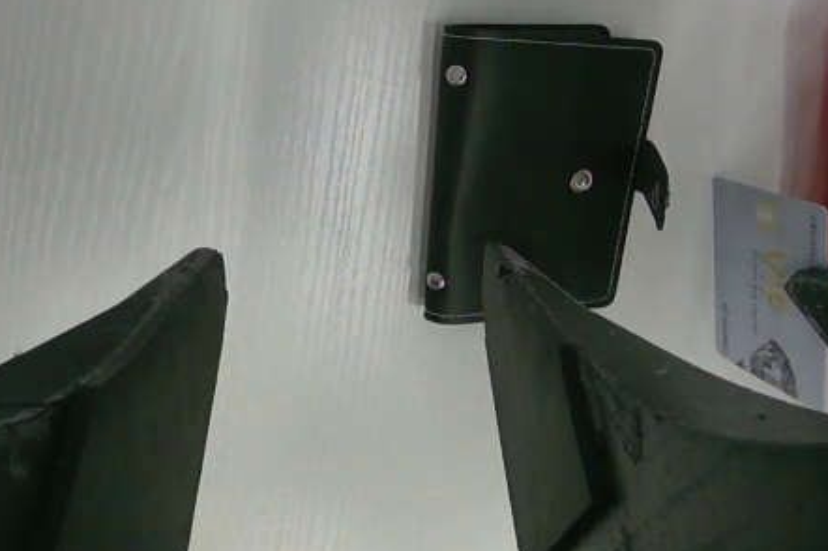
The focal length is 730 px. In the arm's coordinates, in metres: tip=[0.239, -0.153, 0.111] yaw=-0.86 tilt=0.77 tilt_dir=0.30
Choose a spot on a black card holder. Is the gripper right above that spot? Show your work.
Black card holder: pixel (544, 152)
Where the gripper would land: (247, 181)
Offset right in the picture: about 0.101 m
Offset up in the picture: about 0.005 m
Picture right, in the arm's axes = (cos(yaw), sin(yaw)) = (cos(-0.86), sin(-0.86)) = (0.652, -0.758)
Picture up, in the arm's axes = (-sin(yaw), cos(yaw)) = (0.758, 0.652)
Move = offset right * picture right + offset up * picture up = 0.101 * (0.652, -0.758) + 0.005 * (0.758, 0.652) = (0.070, -0.073) m
Target = tip + move = (0.239, -0.153) + (0.070, -0.073) = (0.309, -0.226) m
Distance to move = sqrt(0.070^2 + (-0.073)^2) = 0.101 m
Lined up (within 0.02 m)? 0.101 >= 0.02, so no
